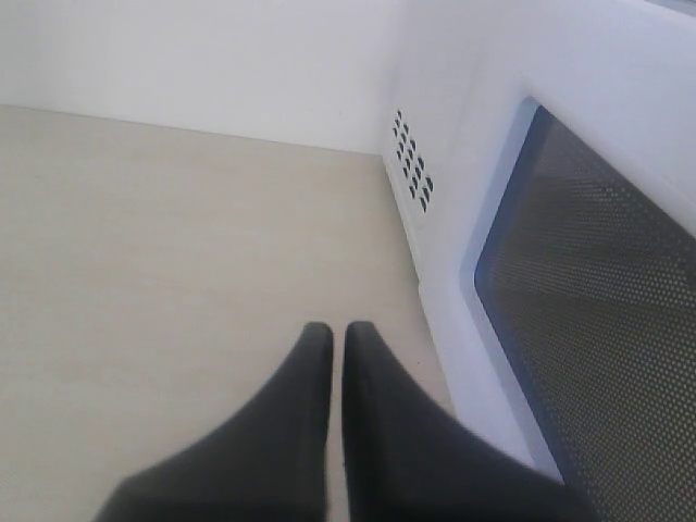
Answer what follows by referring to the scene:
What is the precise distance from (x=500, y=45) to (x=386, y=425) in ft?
0.992

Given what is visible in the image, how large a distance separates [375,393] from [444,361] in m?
0.302

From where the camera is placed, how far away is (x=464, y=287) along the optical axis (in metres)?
0.387

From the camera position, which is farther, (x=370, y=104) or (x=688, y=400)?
(x=370, y=104)

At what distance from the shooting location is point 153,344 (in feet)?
1.128

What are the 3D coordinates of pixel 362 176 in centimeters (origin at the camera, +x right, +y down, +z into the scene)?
(1.9, -6.7, 59.3)

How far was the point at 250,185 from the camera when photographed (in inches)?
21.09

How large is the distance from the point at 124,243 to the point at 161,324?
0.328ft

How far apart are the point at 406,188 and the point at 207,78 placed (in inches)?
9.76

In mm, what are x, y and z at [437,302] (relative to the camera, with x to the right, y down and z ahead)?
(69, 50, 405)

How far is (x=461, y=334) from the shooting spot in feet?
1.205

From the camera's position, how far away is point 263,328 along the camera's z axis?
1.219 ft

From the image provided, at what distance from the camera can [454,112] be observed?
39.5 centimetres

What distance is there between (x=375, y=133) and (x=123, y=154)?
0.276m

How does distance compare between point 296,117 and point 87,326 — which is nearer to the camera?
point 87,326

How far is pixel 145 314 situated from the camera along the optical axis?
0.364 meters

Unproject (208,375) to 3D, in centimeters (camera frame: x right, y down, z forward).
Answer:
(-8.5, 8.5, 33.1)

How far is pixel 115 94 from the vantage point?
0.575 metres

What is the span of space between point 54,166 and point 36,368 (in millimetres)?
254

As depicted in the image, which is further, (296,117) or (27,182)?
(296,117)

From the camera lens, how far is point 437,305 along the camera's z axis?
15.93 inches

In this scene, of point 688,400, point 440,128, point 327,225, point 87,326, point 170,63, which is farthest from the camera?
point 170,63

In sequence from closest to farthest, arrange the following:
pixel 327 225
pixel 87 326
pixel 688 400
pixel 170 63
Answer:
pixel 688 400
pixel 87 326
pixel 327 225
pixel 170 63
